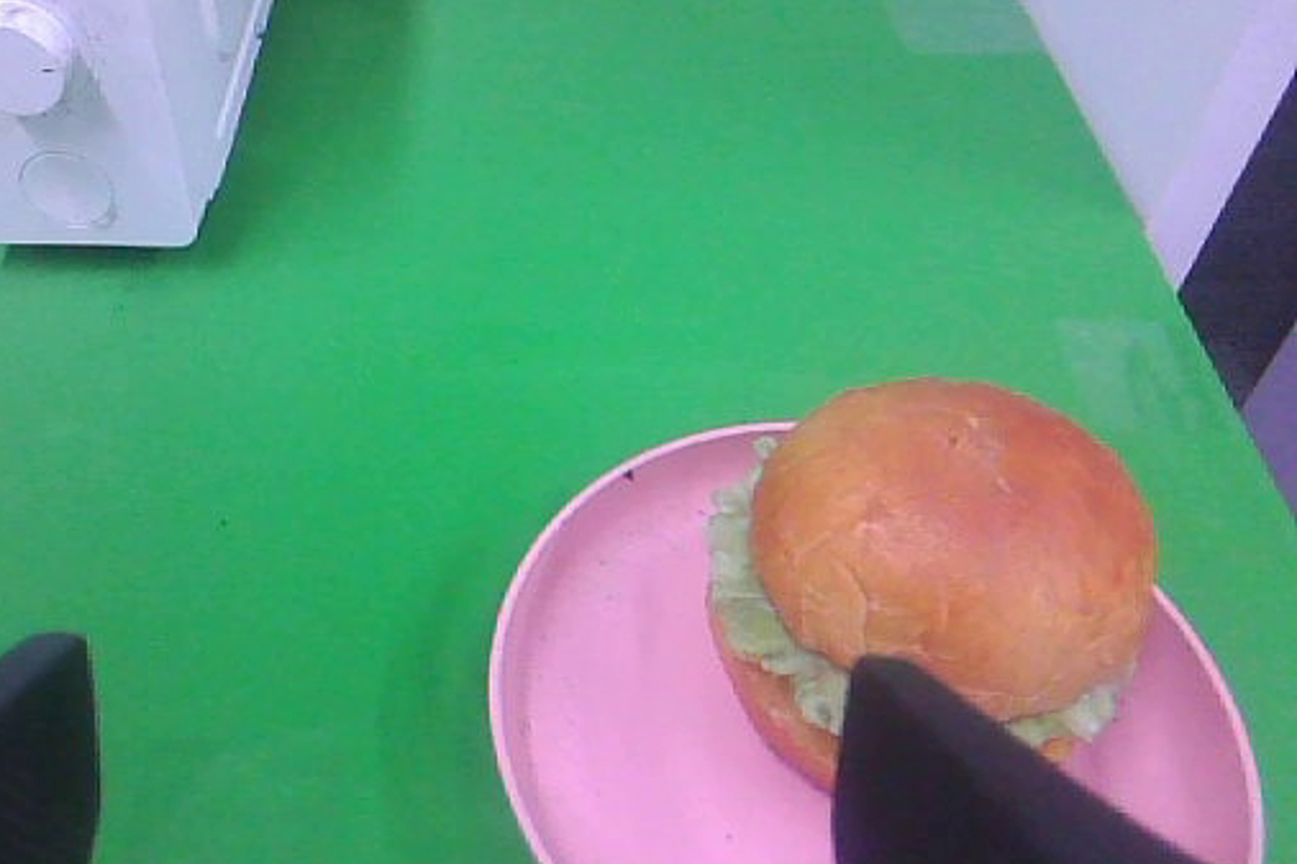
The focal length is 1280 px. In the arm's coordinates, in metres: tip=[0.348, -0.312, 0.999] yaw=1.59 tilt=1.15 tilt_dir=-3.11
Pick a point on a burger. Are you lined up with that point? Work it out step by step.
Burger: pixel (939, 565)
Where the gripper would land if lowered straight down: below the image
Offset right in the image ≈ 0.104 m
Offset up in the image ≈ 0.113 m
Image right, in the arm's axes = (cos(yaw), sin(yaw)) = (cos(1.59), sin(1.59)) = (-0.019, 1.000)
Image up, in the arm's axes = (-sin(yaw), cos(yaw)) = (-1.000, -0.019)
Move = offset right * image right + offset up * image up = 0.104 * (-0.019, 1.000) + 0.113 * (-1.000, -0.019) = (-0.115, 0.102) m
Goal = tip + move = (0.348, -0.312) + (-0.115, 0.102) = (0.233, -0.210) m
Length of the move = sqrt((-0.115)^2 + 0.102^2) = 0.154 m
Lined up (within 0.02 m)? 0.154 >= 0.02, so no
